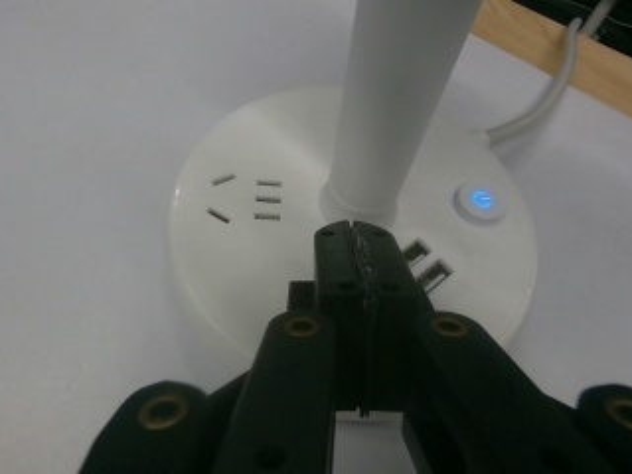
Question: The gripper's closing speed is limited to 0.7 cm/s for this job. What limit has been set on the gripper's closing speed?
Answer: The gripper's closing speed is limited to 0.7 cm/s.

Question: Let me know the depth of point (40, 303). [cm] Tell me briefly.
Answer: About 13.7cm.

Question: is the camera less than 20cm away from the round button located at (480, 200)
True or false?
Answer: True.

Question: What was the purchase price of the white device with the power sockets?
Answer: The photo cannot show that.

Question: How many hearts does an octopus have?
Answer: An octopus has three hearts.

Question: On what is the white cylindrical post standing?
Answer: On a round white base.

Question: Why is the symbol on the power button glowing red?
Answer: The symbol on the power button is glowing blue, not red.

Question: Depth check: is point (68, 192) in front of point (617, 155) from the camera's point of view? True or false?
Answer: True.

